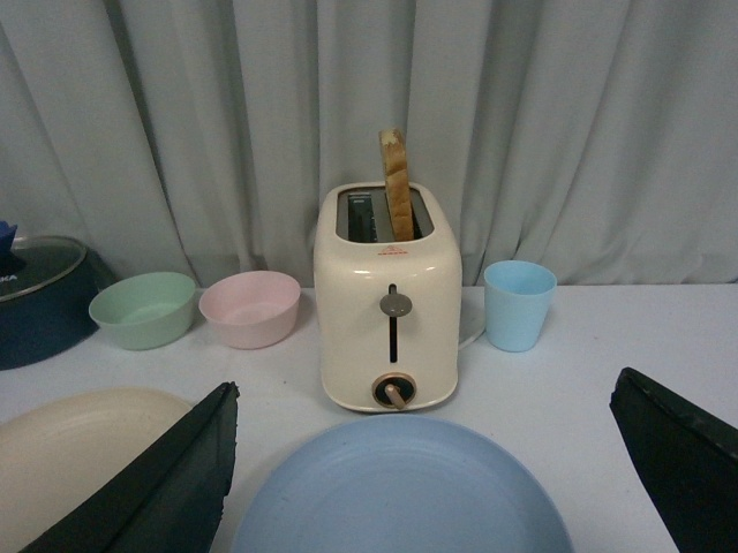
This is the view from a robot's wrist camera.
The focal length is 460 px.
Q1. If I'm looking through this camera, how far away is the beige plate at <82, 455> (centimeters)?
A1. The estimated depth of the beige plate at <82, 455> from the camera is 39 centimeters.

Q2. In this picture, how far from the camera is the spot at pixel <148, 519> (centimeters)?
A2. The distance from the camera to the spot at pixel <148, 519> is 7 centimeters.

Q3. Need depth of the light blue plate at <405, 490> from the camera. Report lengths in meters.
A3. The range from the camera to the light blue plate at <405, 490> is 0.35 meters.

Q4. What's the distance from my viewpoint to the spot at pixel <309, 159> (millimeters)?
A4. The distance between the lens and the spot at pixel <309, 159> is 502 millimeters.

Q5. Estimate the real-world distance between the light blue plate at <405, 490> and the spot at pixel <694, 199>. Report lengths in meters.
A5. Measured point to point, the light blue plate at <405, 490> and the spot at pixel <694, 199> are 0.46 meters apart.

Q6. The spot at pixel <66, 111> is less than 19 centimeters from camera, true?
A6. Nope

